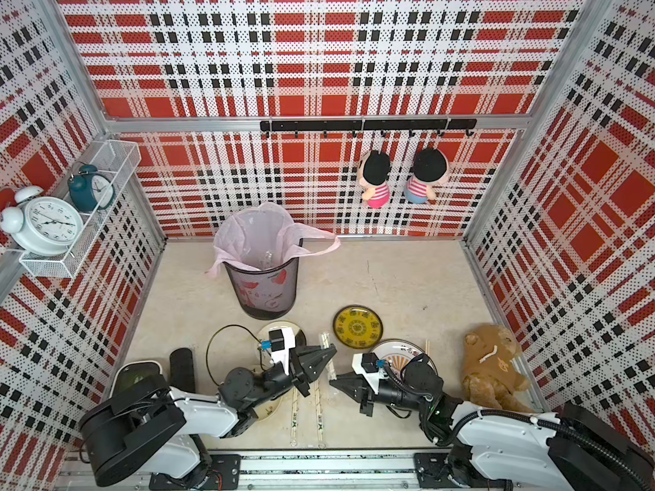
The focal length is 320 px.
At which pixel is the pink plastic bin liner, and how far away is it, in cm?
(266, 236), 96.4 cm
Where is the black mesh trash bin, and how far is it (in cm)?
(264, 294), 89.1 cm
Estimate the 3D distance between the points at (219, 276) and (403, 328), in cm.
56.9
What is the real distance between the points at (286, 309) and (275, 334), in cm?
40.2
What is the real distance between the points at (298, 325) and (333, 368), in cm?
30.7
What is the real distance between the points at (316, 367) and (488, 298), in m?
0.733
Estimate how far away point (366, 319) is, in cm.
100.9
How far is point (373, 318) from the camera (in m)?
1.003
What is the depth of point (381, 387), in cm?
68.5
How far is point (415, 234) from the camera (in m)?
1.263
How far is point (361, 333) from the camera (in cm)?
97.8
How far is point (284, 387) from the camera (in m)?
0.654
